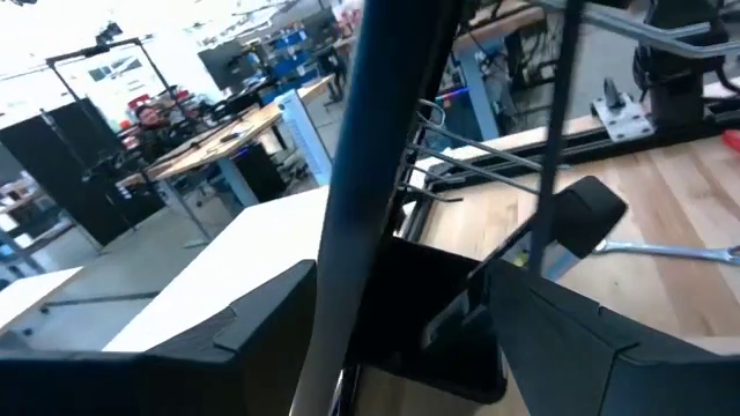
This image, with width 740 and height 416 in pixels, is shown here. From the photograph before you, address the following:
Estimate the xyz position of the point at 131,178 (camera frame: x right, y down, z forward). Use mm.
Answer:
(-2042, -275, 3148)

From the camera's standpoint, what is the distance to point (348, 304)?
12.4 cm

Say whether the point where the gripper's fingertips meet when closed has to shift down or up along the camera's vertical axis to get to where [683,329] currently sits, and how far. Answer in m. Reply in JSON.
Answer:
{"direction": "down", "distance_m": 0.077}

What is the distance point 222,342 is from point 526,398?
6.8cm

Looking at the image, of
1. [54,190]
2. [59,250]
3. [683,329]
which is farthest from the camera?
[59,250]

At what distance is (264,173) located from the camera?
3.176 meters

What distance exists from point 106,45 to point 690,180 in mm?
4489

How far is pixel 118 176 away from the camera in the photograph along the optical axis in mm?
3323

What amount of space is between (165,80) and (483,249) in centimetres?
428.1

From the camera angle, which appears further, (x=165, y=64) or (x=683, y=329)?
(x=165, y=64)

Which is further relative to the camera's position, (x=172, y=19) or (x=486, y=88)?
(x=172, y=19)

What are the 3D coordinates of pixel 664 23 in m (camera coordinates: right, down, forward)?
(0.347, -0.223, 0.441)

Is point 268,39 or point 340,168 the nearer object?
point 340,168

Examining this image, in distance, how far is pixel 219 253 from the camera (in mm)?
881

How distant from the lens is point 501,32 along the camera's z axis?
1.677 metres

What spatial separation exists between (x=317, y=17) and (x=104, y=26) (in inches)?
79.82

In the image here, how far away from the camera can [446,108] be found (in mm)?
2220

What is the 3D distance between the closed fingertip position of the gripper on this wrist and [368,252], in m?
0.014

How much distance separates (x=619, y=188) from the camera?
0.477m

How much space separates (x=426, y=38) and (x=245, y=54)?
4.298 m

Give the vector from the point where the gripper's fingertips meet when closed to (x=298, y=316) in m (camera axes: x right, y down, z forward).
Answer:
(-0.027, 0.005, -0.024)

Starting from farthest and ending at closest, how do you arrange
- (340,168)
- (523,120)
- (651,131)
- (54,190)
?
(54,190) → (523,120) → (651,131) → (340,168)

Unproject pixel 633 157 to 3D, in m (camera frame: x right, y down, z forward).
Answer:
(0.367, -0.075, 0.522)

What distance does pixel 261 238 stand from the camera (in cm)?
84.9

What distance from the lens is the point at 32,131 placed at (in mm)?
2909

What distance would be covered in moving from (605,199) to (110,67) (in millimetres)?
4475

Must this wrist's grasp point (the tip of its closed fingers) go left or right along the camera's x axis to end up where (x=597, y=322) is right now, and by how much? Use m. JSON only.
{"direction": "right", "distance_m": 0.030}
